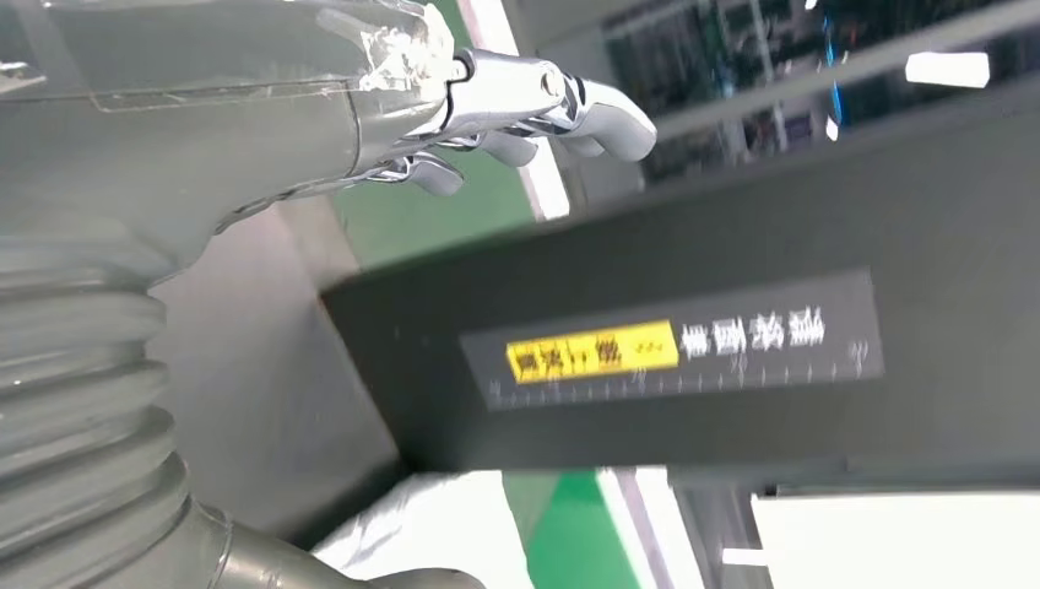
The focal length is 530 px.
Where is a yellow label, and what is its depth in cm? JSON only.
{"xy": [626, 349], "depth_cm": 27.1}
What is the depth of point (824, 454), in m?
0.25
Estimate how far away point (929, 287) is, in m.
0.21
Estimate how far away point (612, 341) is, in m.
0.27
